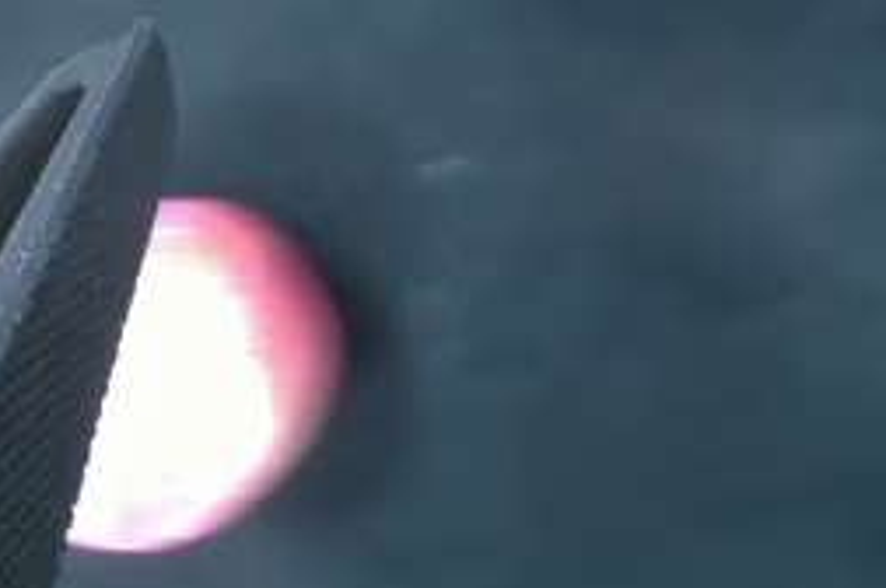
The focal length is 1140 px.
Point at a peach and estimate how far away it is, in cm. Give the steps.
Position in the image: (201, 365)
Endpoints: (178, 549), (270, 222)
Size in the image = sqrt((270 - 178)**2 + (549 - 222)**2) = 340 px
Actual size ~ 7.1 cm
Distance from the camera = focal length * actual size / size in the image = 1140 * 7.1 / 340 = 23.8 cm
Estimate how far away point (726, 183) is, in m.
0.255
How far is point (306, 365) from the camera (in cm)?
24.7
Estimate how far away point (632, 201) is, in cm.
26.0
